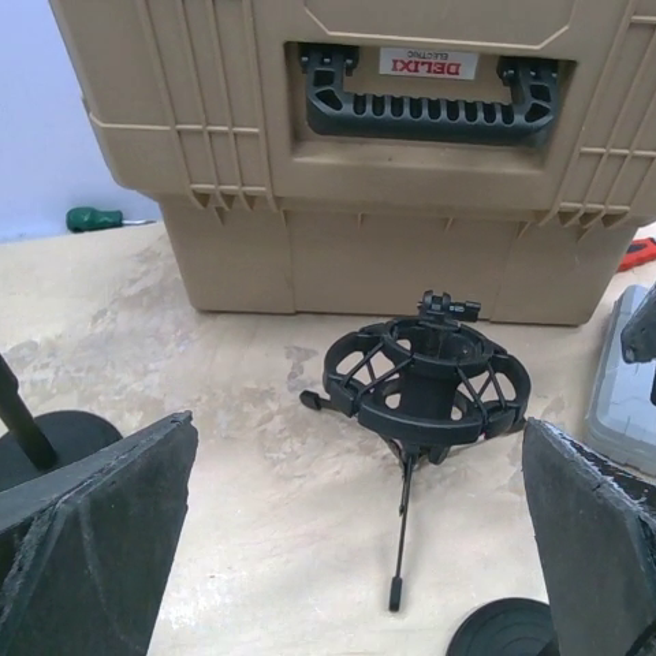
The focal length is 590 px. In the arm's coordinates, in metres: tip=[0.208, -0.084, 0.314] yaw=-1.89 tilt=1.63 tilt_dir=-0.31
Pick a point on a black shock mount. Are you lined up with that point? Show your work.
Black shock mount: pixel (425, 387)
Where the gripper would land if it went straight down: below the picture
Offset right in the picture ≈ 0.026 m
Offset up in the picture ≈ 0.072 m
Picture right, in the arm's axes = (cos(yaw), sin(yaw)) = (cos(-1.89), sin(-1.89)) = (-0.314, -0.949)
Picture up, in the arm's axes = (-sin(yaw), cos(yaw)) = (0.949, -0.314)
Move = offset right × picture right + offset up × picture up = 0.026 × (-0.314, -0.949) + 0.072 × (0.949, -0.314) = (0.060, -0.047) m
Goal = tip + move = (0.208, -0.084) + (0.060, -0.047) = (0.268, -0.131) m
Distance to move = √(0.060² + (-0.047)²) = 0.076 m
Lined up (within 0.02 m)? 0.076 ≥ 0.02, so no
